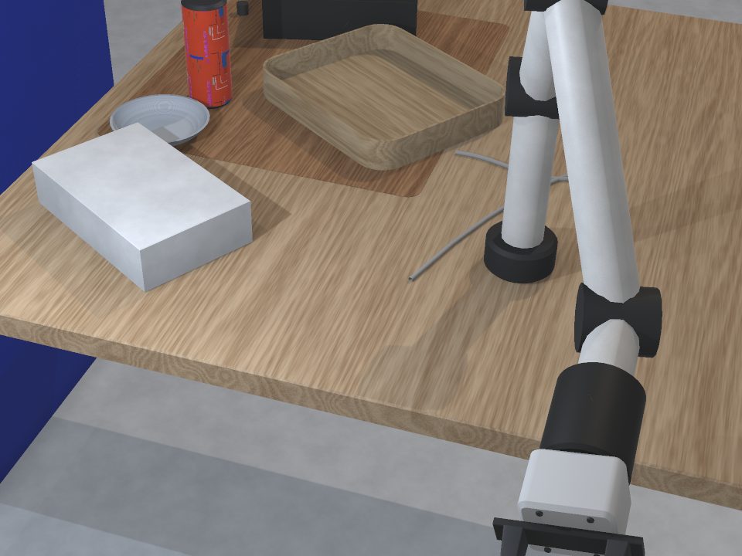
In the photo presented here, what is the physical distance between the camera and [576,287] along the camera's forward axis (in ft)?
3.812

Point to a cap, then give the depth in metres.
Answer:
(242, 8), 1.630 metres

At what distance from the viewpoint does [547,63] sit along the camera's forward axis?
0.977m

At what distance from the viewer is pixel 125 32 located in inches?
130.23

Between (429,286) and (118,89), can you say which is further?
(118,89)

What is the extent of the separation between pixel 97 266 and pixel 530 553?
978 mm

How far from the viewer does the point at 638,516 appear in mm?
1932

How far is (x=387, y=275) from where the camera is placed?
3.844ft

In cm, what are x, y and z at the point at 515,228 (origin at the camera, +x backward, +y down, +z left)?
(-114.2, -4.8, -14.0)

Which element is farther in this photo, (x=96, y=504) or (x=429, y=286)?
(x=96, y=504)

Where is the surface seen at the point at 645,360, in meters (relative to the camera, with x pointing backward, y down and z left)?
(-1.077, 0.075, -0.251)

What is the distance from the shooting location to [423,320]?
1.117 metres

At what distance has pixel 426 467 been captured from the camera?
200.9 cm

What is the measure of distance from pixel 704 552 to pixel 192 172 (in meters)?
1.114

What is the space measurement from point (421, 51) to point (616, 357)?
74.1cm

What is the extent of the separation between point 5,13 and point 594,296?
1137 millimetres

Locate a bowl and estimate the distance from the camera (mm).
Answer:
(164,116), 1401 mm

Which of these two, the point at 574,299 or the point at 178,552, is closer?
the point at 574,299

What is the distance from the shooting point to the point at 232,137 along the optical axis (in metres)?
1.375
